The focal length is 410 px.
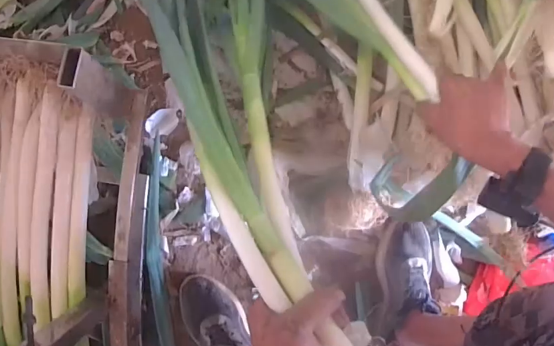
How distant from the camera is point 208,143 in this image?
0.428 m

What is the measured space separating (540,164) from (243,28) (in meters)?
0.396

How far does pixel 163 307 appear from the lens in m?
0.694

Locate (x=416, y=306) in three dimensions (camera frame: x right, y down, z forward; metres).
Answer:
(0.221, 0.230, 0.633)

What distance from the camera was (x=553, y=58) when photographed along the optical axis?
40.3cm

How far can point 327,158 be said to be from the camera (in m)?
0.695

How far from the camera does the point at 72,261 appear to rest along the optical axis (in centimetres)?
47.9

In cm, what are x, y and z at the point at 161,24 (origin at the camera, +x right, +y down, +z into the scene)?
(-15.5, -18.7, 49.7)

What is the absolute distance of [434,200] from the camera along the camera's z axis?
454 millimetres

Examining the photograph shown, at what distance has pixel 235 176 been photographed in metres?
0.413

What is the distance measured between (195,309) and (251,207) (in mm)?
358

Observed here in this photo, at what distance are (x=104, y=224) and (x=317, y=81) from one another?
46.1 cm

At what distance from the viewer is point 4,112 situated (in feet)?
1.555

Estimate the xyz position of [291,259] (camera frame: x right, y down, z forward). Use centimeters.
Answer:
(1.2, 8.1, 38.0)

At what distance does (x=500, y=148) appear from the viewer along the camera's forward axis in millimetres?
350
